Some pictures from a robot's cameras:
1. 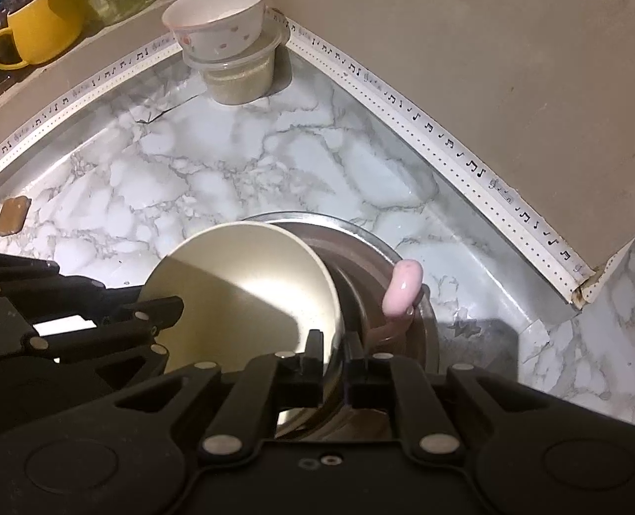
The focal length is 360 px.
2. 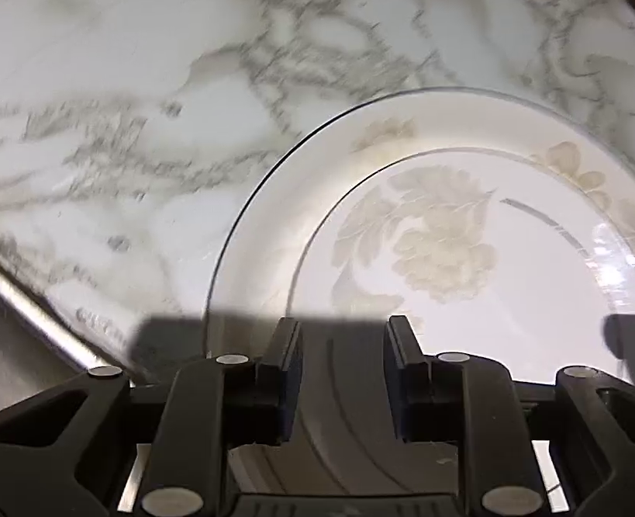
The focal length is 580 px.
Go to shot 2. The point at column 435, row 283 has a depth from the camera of 20.8cm.
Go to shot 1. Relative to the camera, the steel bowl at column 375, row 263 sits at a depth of 22.4cm.
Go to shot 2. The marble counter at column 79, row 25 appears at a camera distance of 24.8cm.
